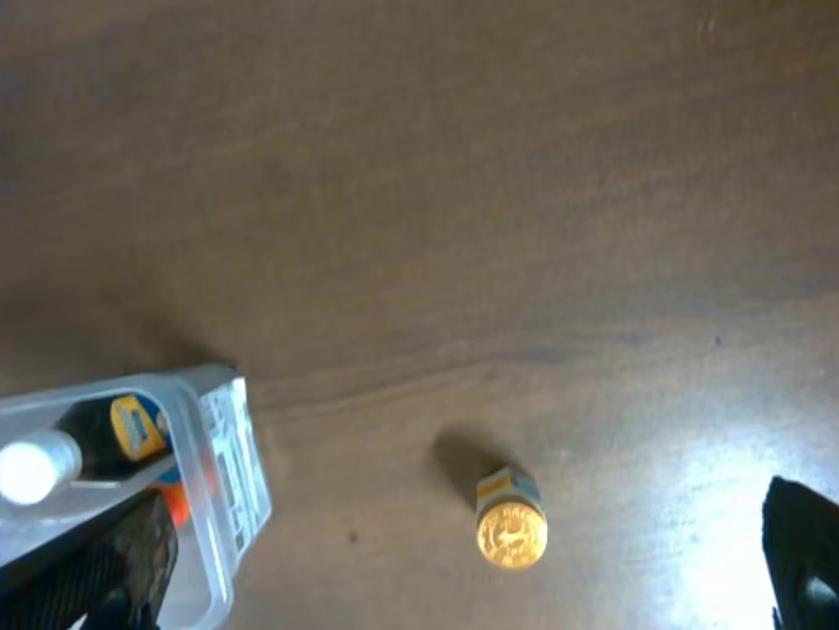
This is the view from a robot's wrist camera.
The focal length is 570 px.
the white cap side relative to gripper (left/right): left
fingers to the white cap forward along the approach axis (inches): 5
